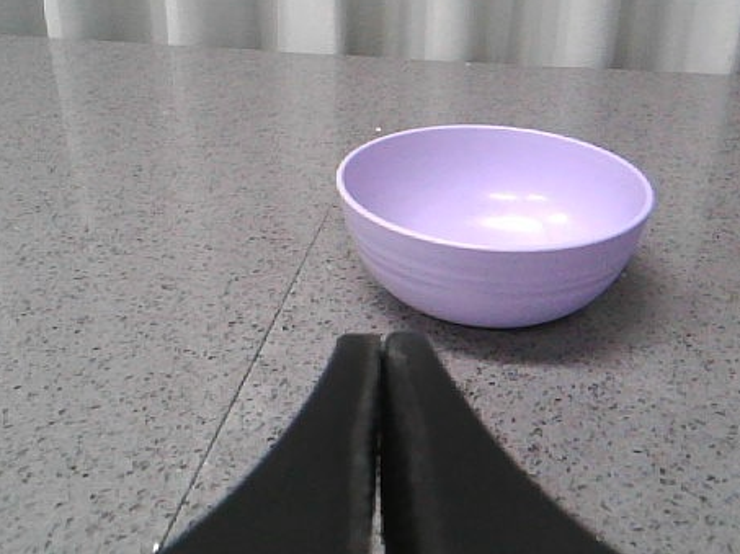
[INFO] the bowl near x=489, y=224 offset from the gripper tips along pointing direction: 26.4 centimeters
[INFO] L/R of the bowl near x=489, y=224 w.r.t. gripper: right
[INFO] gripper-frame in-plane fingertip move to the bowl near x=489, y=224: right by 5.6 centimeters and down by 8.8 centimeters
